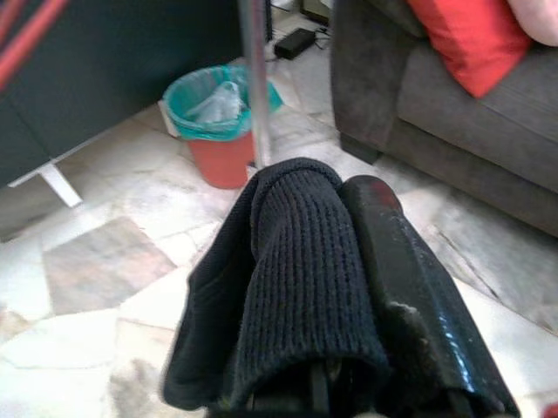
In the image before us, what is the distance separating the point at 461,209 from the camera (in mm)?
978

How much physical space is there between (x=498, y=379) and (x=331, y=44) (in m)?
0.955

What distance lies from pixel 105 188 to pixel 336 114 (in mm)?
730

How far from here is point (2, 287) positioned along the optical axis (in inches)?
34.42

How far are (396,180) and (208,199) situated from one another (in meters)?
0.557

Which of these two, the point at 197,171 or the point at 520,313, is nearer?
the point at 520,313

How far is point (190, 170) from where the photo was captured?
110.9 centimetres

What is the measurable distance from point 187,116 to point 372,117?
49.7 cm

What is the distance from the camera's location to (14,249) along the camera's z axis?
0.940m

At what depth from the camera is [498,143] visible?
0.724 m

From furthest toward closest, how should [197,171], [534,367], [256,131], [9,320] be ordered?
[197,171] > [9,320] > [534,367] > [256,131]

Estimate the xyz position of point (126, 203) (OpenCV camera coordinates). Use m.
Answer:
(-0.446, -0.009, 1.028)

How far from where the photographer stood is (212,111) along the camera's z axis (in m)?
0.938

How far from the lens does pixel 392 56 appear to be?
79.7 cm

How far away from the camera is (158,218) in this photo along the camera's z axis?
0.992 m

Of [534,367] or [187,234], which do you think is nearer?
[534,367]

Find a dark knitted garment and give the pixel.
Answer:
[296, 288]

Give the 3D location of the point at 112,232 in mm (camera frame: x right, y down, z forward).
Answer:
(-457, 73, 965)
